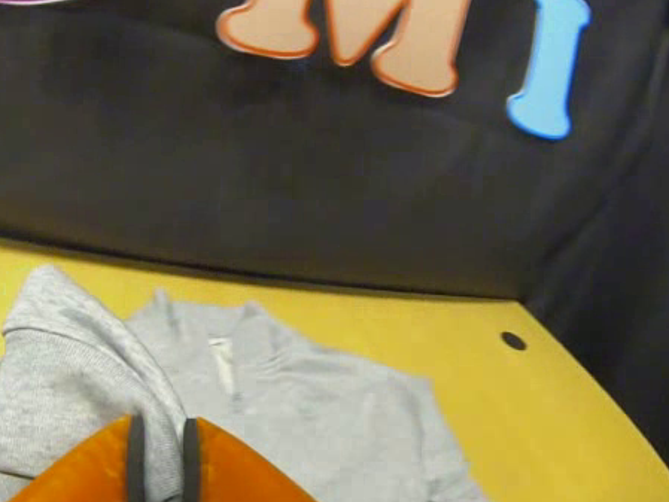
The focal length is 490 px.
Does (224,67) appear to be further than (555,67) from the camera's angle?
No

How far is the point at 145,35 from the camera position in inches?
15.21

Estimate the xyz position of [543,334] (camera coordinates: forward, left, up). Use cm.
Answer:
(77.7, -37.9, -16.4)

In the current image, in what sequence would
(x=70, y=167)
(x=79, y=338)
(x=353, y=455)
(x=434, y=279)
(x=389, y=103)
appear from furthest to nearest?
(x=434, y=279)
(x=389, y=103)
(x=70, y=167)
(x=353, y=455)
(x=79, y=338)

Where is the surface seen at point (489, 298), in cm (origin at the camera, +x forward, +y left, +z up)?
(81.9, -28.1, -9.6)

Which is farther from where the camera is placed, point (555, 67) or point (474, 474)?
point (555, 67)

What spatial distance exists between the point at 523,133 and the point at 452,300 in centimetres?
31.8

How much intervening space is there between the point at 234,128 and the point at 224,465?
1.428ft

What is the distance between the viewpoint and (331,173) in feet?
1.83

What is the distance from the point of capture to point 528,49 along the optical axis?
0.56m

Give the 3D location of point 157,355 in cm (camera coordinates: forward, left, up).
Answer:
(41.3, 16.0, -11.3)

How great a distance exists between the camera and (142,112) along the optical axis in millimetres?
432

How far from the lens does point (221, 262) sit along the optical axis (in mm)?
571

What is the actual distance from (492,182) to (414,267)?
0.579 feet

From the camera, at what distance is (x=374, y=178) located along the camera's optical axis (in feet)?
1.92

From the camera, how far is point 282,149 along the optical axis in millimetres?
517

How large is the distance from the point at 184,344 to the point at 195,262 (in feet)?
0.49

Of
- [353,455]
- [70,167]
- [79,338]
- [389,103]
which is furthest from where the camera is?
[389,103]

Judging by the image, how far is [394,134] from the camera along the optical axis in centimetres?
56.2

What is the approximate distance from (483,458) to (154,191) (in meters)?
0.49

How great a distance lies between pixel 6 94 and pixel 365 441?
1.670ft

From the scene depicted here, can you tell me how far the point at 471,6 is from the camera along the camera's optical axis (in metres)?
0.51

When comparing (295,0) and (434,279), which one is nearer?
(295,0)
